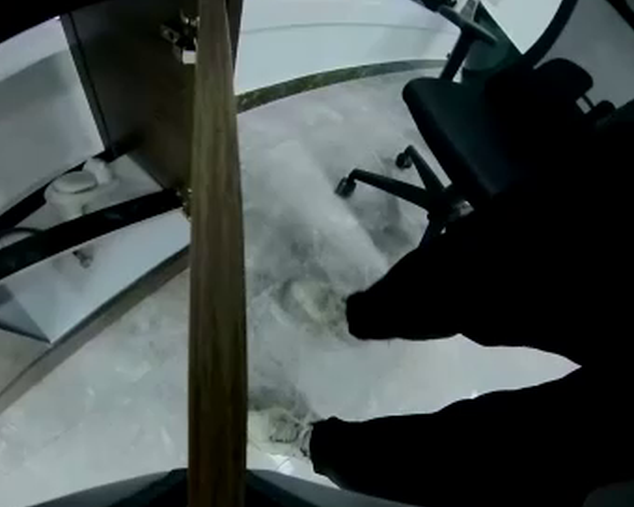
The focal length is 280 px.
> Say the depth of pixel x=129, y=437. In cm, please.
42.5
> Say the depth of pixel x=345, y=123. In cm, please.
120.5
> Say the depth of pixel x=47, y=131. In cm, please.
47.1
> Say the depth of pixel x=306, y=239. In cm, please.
84.3
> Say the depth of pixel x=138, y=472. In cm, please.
39.6
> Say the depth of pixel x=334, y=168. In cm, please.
103.7
